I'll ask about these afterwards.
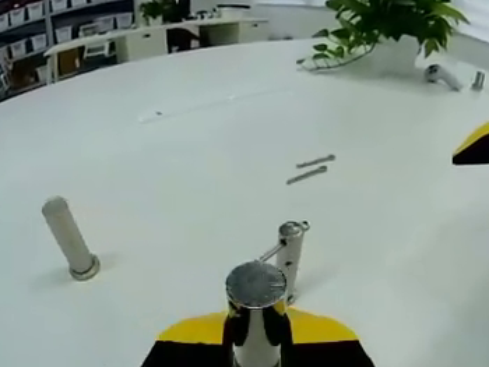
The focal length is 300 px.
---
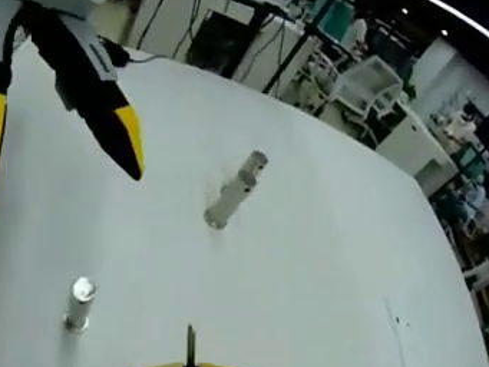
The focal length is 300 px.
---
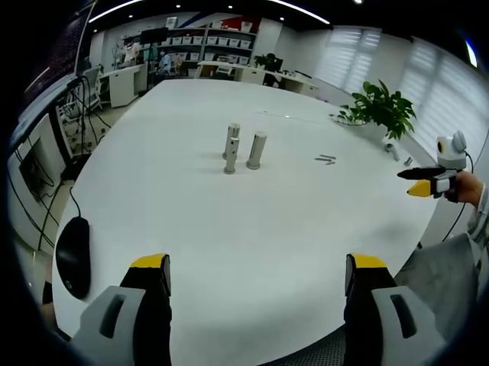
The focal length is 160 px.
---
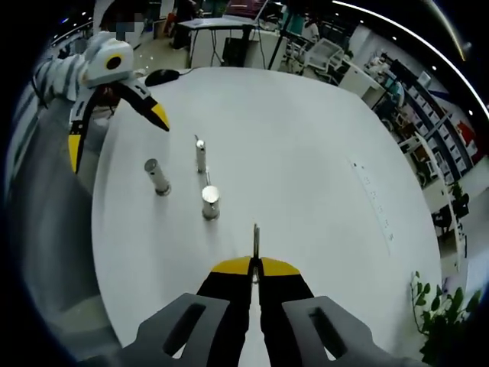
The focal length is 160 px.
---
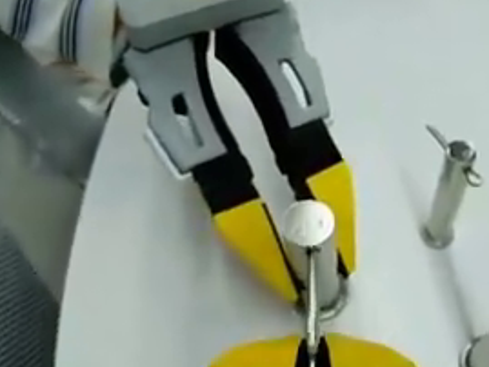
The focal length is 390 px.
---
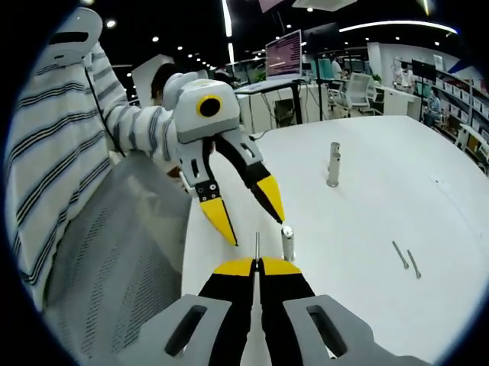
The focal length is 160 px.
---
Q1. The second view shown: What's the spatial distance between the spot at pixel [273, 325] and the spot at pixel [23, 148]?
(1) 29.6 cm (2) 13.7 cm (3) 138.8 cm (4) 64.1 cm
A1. 1

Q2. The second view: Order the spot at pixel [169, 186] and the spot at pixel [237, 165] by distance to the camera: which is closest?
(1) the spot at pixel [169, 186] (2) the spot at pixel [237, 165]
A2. 1

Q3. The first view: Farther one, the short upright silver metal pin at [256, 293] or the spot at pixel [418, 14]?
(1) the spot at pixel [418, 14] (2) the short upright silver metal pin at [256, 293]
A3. 1

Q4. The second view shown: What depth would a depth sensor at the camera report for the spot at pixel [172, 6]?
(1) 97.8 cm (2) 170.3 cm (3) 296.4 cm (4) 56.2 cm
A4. 2

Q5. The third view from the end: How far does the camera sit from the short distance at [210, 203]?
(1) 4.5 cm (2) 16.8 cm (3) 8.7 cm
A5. 2

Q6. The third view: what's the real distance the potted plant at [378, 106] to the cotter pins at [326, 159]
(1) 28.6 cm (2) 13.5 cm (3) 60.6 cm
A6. 3

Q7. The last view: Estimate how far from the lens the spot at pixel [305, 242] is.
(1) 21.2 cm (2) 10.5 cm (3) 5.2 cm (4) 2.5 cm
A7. 1

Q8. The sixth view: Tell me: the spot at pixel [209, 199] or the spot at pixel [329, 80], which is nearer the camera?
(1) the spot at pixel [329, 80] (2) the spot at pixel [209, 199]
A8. 2

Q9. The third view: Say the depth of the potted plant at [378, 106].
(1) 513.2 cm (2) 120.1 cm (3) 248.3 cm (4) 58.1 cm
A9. 4

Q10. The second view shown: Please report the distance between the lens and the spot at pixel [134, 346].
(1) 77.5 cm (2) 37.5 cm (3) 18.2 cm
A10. 3

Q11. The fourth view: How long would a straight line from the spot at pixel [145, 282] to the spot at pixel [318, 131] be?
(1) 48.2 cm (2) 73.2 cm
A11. 1

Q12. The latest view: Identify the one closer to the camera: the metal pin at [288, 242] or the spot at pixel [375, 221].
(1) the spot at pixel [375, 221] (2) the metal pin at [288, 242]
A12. 2

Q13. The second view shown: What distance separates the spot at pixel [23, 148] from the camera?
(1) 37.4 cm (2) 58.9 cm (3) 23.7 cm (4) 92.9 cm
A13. 3

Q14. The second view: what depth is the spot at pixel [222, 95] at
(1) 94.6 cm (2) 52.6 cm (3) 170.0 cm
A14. 2

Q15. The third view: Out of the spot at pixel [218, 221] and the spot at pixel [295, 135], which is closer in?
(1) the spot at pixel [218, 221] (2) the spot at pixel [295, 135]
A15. 1

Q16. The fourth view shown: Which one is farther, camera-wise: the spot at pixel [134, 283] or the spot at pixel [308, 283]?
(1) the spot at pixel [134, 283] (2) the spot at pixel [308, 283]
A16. 2

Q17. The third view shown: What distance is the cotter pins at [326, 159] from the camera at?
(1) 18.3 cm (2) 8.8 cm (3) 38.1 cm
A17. 3

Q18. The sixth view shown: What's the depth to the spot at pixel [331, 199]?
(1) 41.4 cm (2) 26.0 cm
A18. 2

